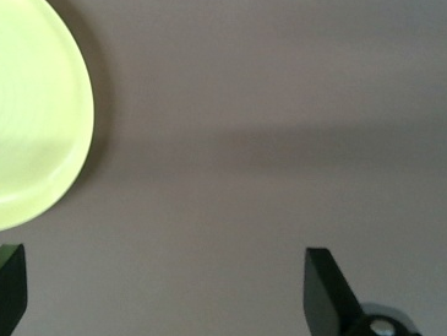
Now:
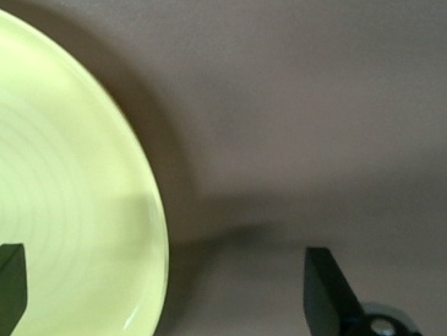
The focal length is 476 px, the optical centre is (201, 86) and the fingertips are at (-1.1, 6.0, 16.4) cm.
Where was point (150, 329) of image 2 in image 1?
[70, 180]
